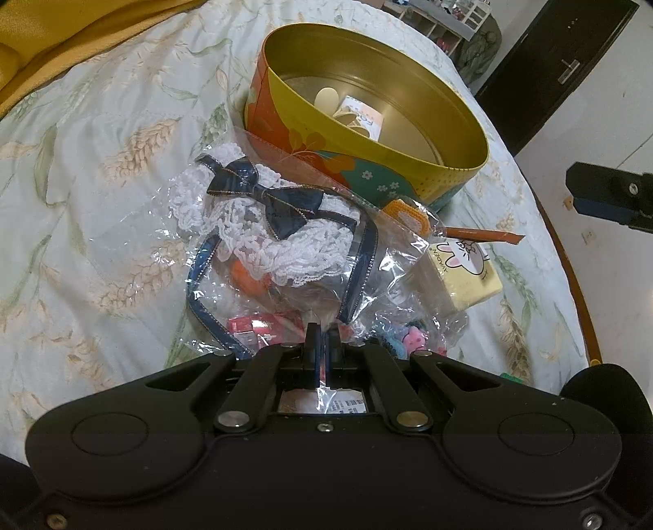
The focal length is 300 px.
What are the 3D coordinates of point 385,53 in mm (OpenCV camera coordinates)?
(93, -308, 383)

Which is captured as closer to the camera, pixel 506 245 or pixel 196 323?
pixel 196 323

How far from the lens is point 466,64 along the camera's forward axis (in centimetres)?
238.7

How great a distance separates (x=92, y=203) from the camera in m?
0.179

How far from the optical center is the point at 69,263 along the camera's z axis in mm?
154

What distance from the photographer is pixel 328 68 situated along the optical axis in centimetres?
39.4

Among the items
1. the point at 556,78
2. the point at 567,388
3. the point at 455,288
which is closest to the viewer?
the point at 455,288

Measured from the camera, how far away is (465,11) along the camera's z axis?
70.26 inches

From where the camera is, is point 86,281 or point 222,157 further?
point 222,157

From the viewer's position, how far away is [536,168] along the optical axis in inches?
76.27

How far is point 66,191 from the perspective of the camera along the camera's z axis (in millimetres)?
172

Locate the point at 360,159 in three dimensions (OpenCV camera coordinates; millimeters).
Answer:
(28, -76, 230)

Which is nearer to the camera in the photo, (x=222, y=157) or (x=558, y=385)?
(x=222, y=157)

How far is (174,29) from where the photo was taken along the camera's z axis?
1.096 feet

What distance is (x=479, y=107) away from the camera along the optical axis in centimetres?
64.8

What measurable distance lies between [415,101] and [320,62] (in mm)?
155

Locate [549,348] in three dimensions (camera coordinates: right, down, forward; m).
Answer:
(0.286, 0.119, 0.297)

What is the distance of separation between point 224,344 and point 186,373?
8.7 centimetres

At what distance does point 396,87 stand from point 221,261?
39.5 cm

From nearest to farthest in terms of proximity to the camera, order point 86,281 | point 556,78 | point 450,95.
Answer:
point 86,281 → point 450,95 → point 556,78

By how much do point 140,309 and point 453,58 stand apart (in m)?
3.242

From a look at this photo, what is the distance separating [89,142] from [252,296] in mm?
214

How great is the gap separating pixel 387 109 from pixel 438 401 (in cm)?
44.2
